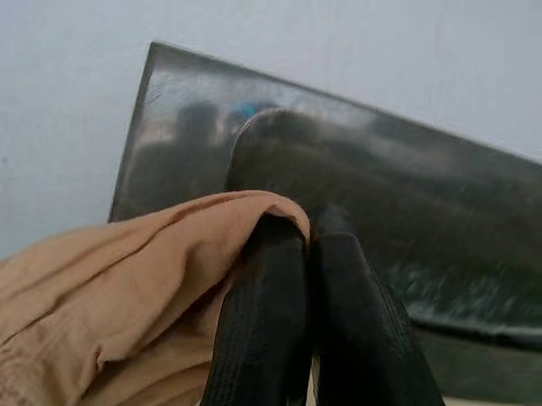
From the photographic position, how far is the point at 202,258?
0.254ft

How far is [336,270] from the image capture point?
0.214 feet

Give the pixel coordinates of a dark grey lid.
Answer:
[340,169]

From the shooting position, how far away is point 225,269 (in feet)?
0.26

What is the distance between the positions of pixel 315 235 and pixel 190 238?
2.8 centimetres

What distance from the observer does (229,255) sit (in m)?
0.08

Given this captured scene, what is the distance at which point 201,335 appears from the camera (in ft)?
0.29

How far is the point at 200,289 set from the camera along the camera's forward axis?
0.257 ft

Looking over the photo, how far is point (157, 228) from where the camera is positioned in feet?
0.28

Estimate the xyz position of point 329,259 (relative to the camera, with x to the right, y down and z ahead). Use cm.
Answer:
(1.2, 1.2, 6.8)

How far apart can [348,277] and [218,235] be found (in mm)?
30

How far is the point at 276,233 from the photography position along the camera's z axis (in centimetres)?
7.3

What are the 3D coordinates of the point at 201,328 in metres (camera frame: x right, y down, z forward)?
(-0.018, 0.033, 0.087)
